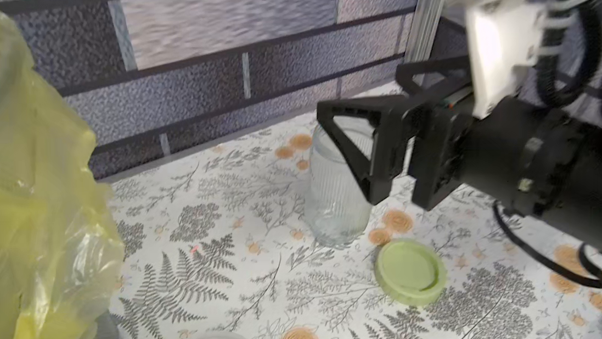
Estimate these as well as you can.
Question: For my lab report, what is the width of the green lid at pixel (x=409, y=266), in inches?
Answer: roughly 3.1 in

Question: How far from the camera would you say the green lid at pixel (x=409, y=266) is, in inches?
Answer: roughly 17.2 in

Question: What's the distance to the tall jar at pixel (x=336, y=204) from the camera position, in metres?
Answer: roughly 0.398 m

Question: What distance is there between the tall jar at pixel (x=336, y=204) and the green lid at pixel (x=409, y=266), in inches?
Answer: roughly 4.7 in

